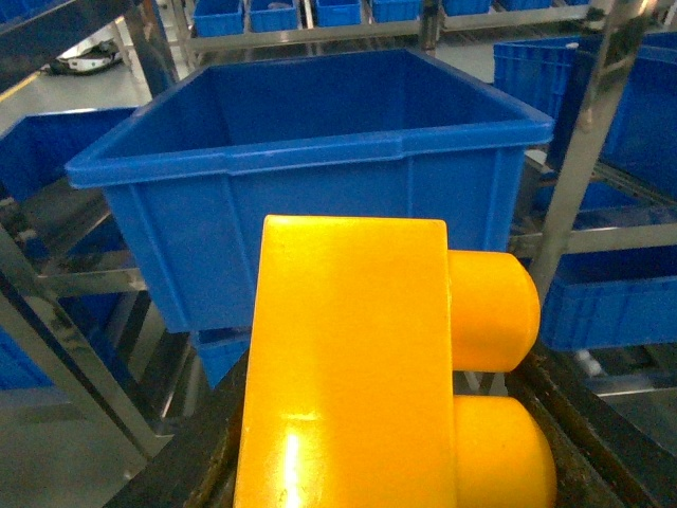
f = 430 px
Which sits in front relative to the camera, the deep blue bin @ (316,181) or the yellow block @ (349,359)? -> yellow block
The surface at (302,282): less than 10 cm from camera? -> yes
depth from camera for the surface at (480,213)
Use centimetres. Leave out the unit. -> 32.8
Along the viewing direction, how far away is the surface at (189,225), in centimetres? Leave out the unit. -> 32.0
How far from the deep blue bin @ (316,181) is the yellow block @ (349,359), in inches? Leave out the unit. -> 9.6
